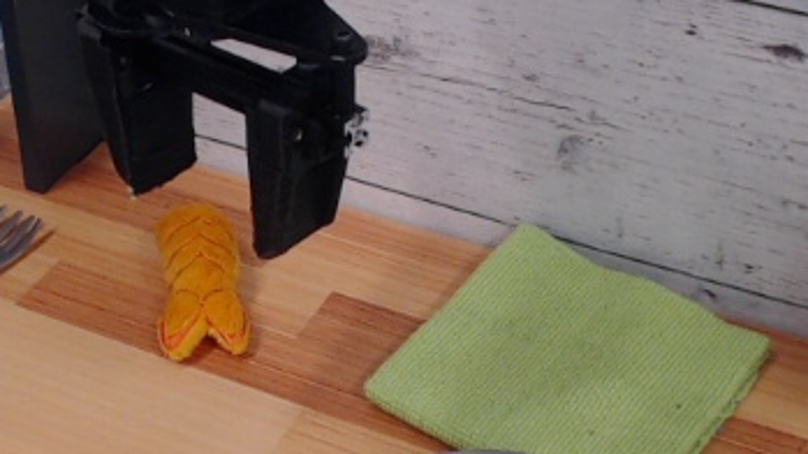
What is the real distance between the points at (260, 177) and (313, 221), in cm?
3.0
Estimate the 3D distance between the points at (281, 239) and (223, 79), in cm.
4.5
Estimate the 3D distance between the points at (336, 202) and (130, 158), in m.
0.07
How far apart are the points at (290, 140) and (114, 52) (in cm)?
6.6
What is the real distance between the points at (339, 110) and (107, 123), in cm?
8.6
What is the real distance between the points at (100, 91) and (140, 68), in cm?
1.3
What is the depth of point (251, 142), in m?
0.37
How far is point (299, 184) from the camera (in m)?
0.38
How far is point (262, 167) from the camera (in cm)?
36.9
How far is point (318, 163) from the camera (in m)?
0.39
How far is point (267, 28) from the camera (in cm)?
35.4
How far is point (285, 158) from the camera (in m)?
0.36
